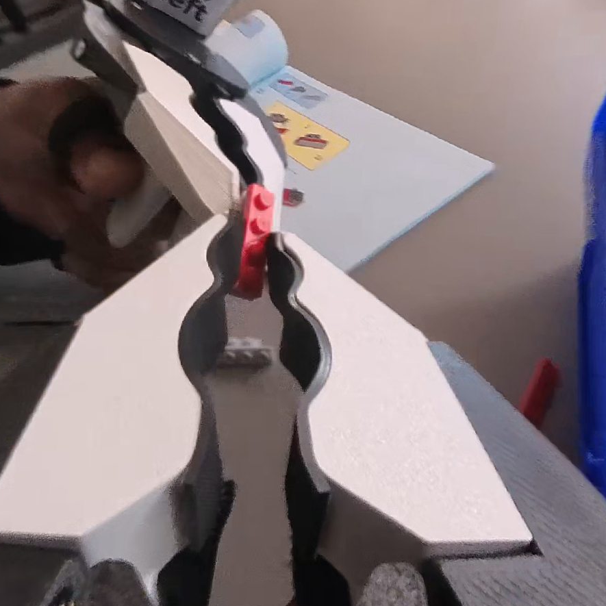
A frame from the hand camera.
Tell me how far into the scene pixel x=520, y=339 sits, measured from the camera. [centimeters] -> 22.7 centimeters
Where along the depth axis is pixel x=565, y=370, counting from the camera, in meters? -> 0.215 meters
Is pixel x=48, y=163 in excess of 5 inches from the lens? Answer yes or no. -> Yes
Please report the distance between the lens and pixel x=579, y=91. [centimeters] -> 31.4 centimeters
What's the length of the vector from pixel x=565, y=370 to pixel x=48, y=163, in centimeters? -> 22.8 centimeters
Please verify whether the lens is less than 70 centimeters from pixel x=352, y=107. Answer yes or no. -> Yes
